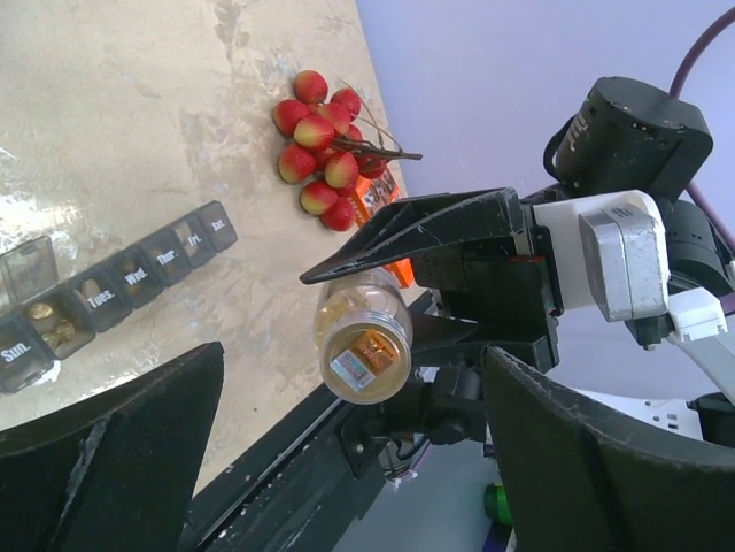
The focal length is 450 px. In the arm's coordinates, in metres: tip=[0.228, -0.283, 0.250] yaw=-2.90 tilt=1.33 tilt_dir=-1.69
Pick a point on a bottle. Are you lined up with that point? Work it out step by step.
Bottle: pixel (363, 330)
Going straight down, the gripper lands at: (46, 382)
Gap right in the image ≈ 0.034 m
Gap up in the image ≈ 0.015 m
Image right, in the arm's axes = (cos(yaw), sin(yaw)) = (cos(-2.90), sin(-2.90)) = (-0.971, -0.239)
Image up, in the arm's axes = (-sin(yaw), cos(yaw)) = (0.239, -0.971)
Move = gap right * image right + gap up * image up = 0.034 * (-0.971, -0.239) + 0.015 * (0.239, -0.971) = (-0.029, -0.023) m
Target = tip + move = (0.228, -0.283) + (-0.029, -0.023) = (0.199, -0.306) m
Distance to move = sqrt((-0.029)^2 + (-0.023)^2) = 0.037 m
Lined up (within 0.02 m)? 0.037 >= 0.02, so no
